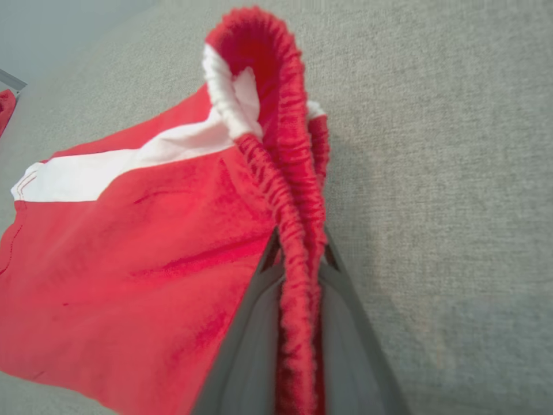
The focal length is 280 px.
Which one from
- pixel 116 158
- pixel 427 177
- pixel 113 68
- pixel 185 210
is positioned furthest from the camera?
pixel 113 68

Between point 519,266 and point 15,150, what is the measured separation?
0.463 meters

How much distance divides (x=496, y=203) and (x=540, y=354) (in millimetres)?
48

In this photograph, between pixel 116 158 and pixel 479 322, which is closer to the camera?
pixel 479 322

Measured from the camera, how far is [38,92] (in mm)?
377

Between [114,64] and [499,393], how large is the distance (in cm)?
35.3

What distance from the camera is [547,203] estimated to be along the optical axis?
0.086 metres

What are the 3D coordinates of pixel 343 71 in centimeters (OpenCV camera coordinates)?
(3.3, -6.7, 13.8)

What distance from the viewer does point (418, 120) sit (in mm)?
113

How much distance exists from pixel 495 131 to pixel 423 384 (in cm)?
9.2

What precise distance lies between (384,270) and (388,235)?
13mm

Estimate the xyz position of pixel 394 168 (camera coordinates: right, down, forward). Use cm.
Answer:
(4.8, -1.6, 11.2)

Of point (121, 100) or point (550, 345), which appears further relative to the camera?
point (121, 100)

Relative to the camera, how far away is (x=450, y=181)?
0.101 meters

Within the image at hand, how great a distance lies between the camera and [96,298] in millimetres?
162

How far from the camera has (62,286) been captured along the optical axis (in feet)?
0.566

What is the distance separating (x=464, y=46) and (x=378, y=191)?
72 millimetres

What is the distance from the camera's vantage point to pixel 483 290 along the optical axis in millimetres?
88

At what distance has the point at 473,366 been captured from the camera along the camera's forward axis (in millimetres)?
85

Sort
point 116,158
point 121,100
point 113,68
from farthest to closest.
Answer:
point 113,68
point 121,100
point 116,158

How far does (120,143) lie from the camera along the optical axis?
0.187m

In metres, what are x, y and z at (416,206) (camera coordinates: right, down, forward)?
(0.053, 0.000, 0.104)

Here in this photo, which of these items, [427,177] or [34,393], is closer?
[427,177]
